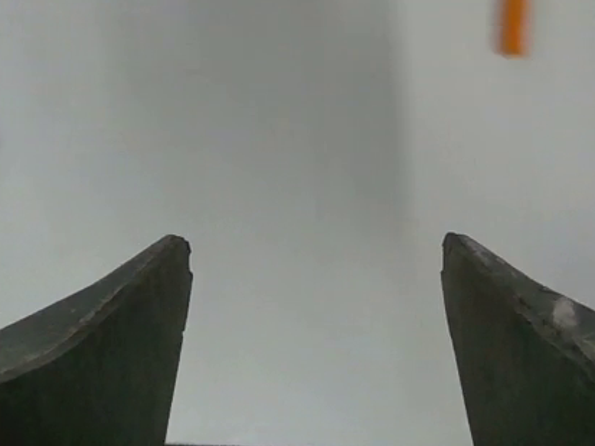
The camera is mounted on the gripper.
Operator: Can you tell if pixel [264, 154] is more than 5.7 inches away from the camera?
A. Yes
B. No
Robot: A
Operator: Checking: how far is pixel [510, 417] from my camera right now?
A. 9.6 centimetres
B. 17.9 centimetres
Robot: A
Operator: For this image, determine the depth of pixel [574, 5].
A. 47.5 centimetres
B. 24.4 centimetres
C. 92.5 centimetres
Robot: B
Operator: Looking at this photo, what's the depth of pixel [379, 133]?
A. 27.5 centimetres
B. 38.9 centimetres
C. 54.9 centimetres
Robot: A
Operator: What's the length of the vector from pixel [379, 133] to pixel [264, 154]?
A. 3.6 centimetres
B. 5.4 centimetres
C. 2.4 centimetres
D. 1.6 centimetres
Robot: B
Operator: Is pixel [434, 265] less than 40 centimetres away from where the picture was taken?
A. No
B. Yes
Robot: B
